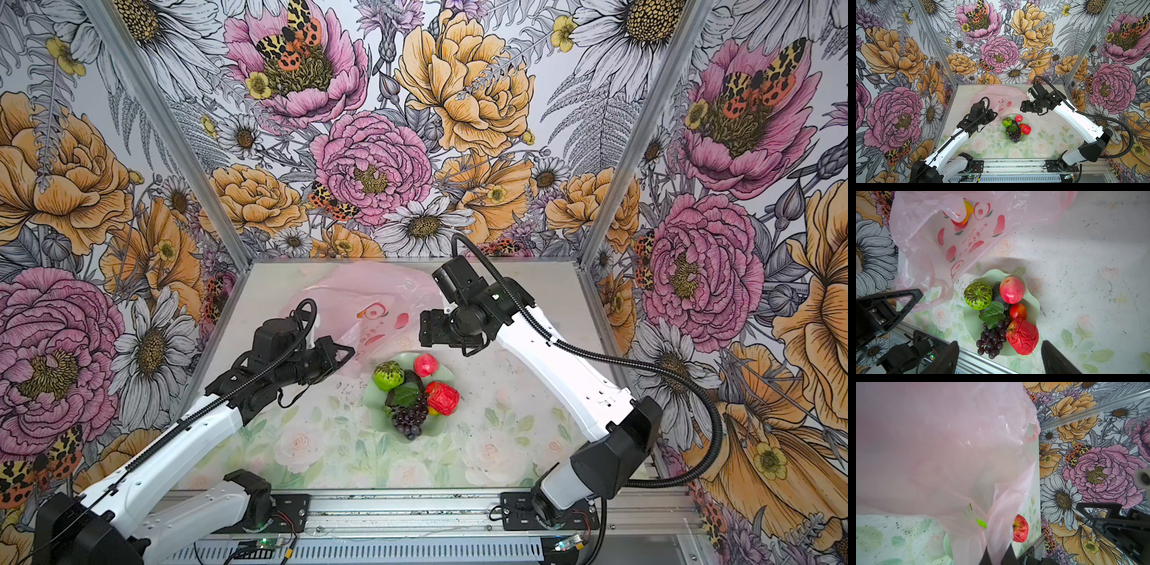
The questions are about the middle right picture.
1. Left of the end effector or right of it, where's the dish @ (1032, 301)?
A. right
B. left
A
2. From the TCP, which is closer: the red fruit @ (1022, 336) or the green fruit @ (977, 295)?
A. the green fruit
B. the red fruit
B
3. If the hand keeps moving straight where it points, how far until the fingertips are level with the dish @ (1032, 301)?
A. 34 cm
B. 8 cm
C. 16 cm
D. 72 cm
C
